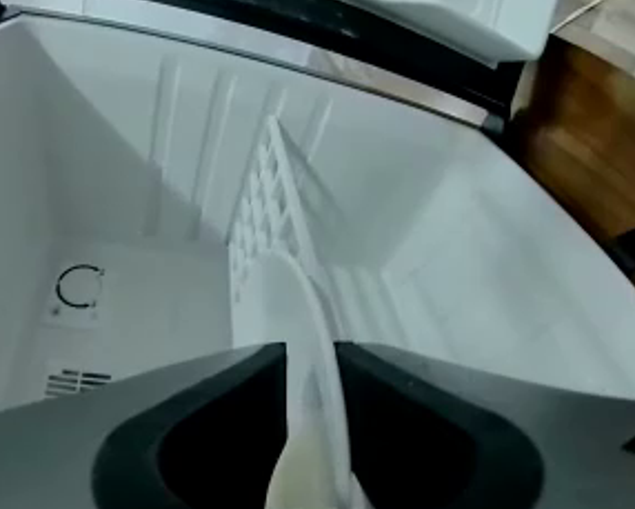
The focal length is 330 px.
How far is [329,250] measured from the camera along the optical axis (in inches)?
16.25

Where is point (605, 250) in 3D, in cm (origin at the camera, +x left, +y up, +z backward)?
(-27.4, -0.8, -26.9)

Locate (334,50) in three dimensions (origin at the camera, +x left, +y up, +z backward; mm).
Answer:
(-14, 160, -232)

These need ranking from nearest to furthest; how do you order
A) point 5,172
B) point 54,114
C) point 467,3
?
point 5,172 < point 54,114 < point 467,3

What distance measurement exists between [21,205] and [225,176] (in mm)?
177

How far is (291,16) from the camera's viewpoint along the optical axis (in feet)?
0.667

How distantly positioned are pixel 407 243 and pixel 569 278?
0.700 feet

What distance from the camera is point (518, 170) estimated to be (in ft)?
1.003

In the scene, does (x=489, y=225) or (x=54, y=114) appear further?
(x=489, y=225)

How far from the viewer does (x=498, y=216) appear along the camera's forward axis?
321mm

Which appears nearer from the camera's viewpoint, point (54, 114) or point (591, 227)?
point (54, 114)

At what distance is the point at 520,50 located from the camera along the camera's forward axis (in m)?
0.235

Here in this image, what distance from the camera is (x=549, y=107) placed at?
321 mm

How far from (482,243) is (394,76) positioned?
0.196 metres

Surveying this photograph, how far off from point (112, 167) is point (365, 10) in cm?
25.7

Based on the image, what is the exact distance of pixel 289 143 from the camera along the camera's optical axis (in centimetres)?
28.9

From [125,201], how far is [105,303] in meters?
0.101

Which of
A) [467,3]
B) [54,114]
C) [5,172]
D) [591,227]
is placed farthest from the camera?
[591,227]

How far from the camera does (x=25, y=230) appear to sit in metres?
0.223

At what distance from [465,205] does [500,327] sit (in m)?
0.138

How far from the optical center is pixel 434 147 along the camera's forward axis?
0.340m

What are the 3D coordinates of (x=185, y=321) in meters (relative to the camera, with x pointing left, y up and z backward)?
(0.126, -0.068, -0.317)

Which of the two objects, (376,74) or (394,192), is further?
(394,192)
